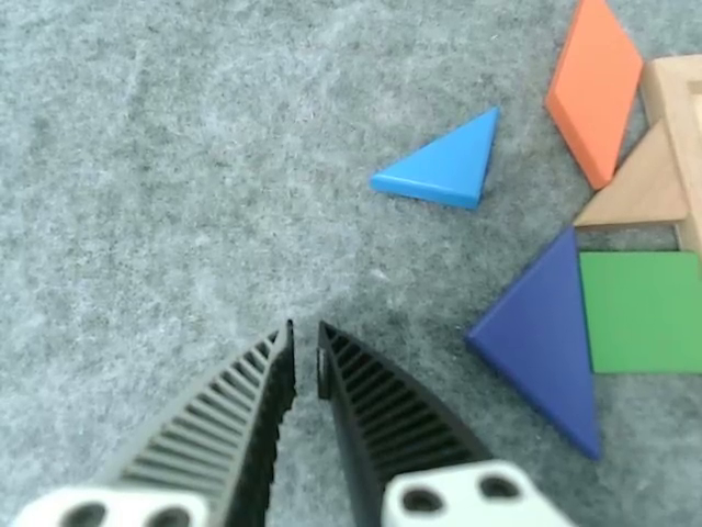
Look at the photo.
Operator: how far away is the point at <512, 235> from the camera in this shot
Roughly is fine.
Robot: 16 centimeters.
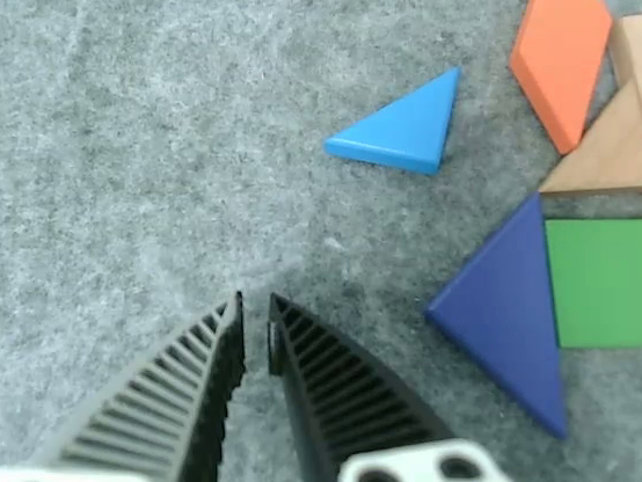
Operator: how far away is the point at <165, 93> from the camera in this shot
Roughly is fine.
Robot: 16 centimeters.
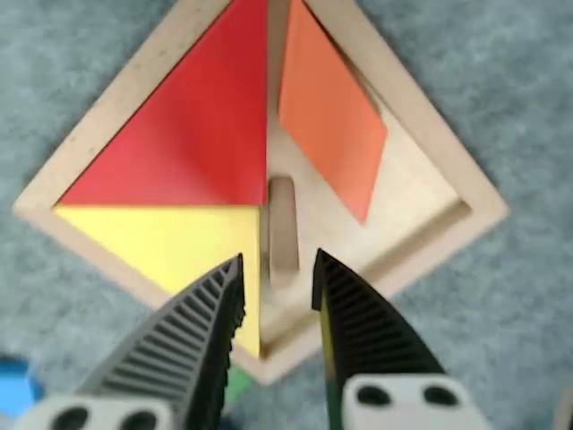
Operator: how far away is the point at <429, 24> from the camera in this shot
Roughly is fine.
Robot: 10 centimeters.
